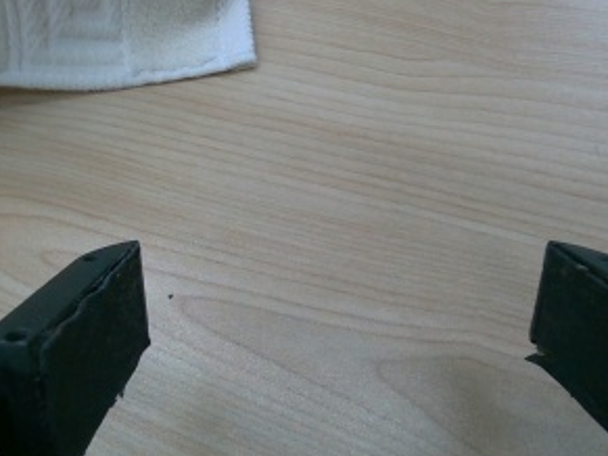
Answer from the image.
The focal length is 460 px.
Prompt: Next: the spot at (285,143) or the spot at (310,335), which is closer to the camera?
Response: spot at (310,335)

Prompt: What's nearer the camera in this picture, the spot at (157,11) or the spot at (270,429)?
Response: spot at (270,429)

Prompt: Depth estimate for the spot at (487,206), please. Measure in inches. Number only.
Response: 5.8

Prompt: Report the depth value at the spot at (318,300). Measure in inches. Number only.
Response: 5.2

